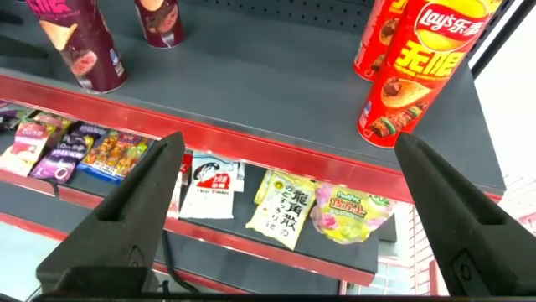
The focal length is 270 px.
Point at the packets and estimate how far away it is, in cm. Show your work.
Position in the image: (288, 205)
Edge pixels: (257, 195), (307, 217)
Size in pixels = sqrt((307 - 257)^2 + (217 - 195)^2) = 55 px
Actual size: about 14.6 cm
Depth = focal length * actual size / size in pixels = 270 * 14.6 / 55 = 71.7 cm
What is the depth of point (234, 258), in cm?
105.0
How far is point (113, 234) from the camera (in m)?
0.072
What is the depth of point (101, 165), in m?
0.763
